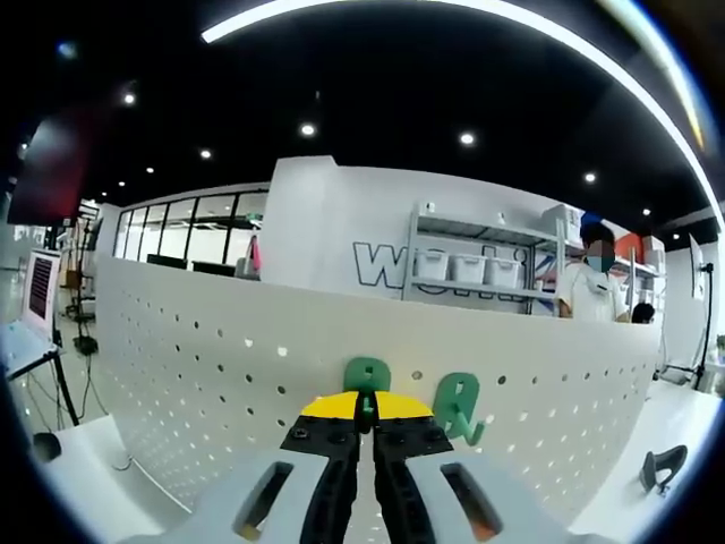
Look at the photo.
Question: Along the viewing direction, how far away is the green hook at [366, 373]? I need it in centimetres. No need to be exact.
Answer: about 12 centimetres

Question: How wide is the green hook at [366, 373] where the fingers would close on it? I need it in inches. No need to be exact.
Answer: about 1 inch

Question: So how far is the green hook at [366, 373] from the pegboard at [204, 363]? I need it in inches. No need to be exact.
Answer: about 5 inches

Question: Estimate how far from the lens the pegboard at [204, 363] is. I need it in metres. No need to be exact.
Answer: about 0.14 metres

